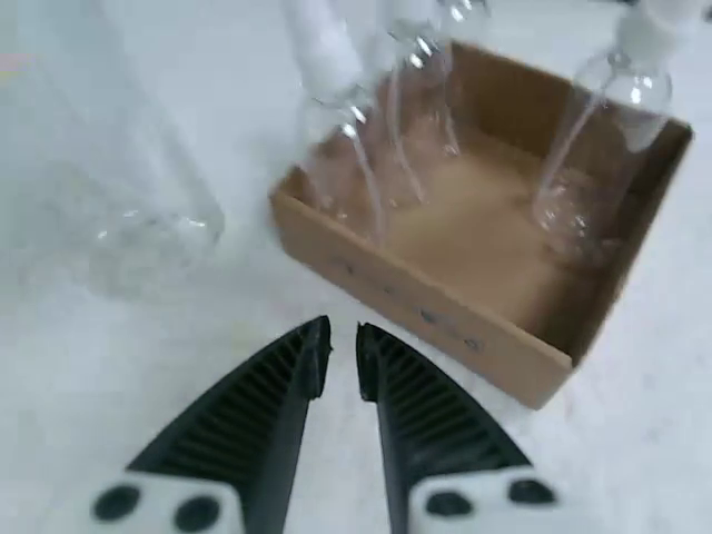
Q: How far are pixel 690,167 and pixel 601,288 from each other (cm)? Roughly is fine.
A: Approx. 13cm.
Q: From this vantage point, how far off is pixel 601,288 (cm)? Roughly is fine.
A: Approx. 26cm.
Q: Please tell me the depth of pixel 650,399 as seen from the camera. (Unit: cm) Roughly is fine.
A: Approx. 24cm.
